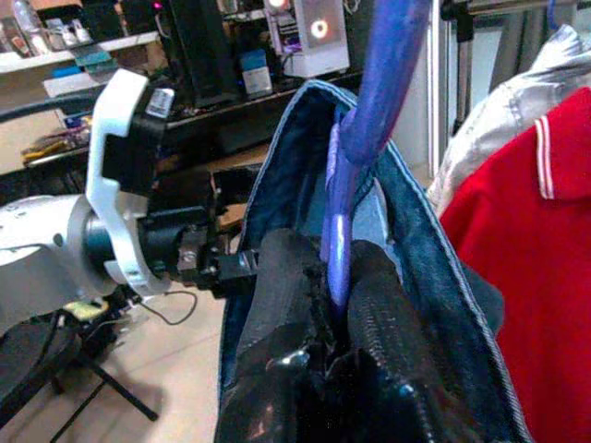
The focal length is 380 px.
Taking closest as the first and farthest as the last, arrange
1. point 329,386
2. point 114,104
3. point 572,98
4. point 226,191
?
point 329,386
point 114,104
point 226,191
point 572,98

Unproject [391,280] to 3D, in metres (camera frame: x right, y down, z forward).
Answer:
(0.019, 0.012, 0.072)

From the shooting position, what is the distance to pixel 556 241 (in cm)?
36.3

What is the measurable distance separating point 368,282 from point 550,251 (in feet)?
1.24

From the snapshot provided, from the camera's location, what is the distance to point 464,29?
1.917 ft

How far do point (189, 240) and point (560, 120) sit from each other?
0.36 m

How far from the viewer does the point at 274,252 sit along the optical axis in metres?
0.08

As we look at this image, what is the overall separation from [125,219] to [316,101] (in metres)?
0.12

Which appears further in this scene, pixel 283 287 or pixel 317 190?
pixel 317 190

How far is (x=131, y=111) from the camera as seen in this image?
167 millimetres

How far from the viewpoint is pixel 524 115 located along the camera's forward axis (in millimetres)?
422

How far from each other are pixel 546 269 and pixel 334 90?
12.81 inches

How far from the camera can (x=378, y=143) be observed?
63 mm

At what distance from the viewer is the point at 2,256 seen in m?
0.19

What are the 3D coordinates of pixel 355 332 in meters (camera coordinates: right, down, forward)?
(0.010, 0.019, 0.063)

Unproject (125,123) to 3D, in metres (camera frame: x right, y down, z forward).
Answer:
(-0.076, -0.042, 0.166)

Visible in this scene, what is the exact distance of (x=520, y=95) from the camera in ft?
1.39

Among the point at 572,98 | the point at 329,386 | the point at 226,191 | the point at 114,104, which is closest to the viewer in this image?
the point at 329,386

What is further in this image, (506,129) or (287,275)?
(506,129)

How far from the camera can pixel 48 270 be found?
0.20 metres

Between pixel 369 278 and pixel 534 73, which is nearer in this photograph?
pixel 369 278

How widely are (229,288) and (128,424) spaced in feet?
3.52

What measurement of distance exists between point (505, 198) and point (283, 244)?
1.173 ft
